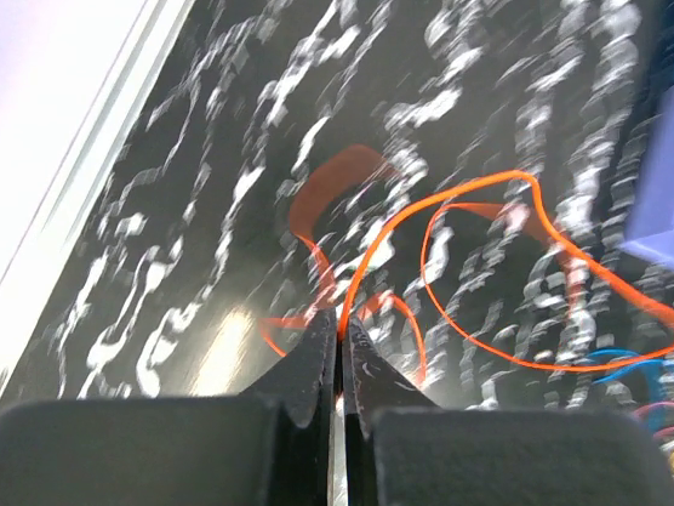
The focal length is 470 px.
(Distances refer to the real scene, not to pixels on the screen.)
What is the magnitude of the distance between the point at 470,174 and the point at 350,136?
0.115 metres

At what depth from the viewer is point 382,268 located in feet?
1.356

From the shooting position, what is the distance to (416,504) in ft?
0.102

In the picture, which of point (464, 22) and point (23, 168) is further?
point (464, 22)

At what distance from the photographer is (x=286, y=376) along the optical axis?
0.298 feet

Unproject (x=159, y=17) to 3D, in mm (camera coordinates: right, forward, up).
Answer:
(-161, 436, 214)

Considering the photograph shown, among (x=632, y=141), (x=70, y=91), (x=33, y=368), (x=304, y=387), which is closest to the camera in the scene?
(x=304, y=387)

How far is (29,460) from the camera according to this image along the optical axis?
0.032m

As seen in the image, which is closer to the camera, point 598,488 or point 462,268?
point 598,488

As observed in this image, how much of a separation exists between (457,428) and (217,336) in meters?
0.384

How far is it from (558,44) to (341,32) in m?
0.212

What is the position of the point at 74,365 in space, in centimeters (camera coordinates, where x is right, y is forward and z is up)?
(-21.5, 38.8, -9.2)

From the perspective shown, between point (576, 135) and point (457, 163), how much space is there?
12.1cm

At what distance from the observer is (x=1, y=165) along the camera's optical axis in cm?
38.4

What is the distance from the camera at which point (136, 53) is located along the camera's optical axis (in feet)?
1.408

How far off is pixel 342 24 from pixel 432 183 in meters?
0.173

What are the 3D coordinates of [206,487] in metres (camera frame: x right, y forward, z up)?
(-0.009, 0.031, -0.015)

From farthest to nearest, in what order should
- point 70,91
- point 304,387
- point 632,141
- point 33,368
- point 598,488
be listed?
point 632,141 → point 70,91 → point 33,368 → point 304,387 → point 598,488

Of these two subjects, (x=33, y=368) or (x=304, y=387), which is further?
(x=33, y=368)

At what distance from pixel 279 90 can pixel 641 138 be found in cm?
34.9

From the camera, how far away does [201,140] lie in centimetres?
42.2

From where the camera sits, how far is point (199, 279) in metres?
0.403

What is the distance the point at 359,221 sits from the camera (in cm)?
41.9
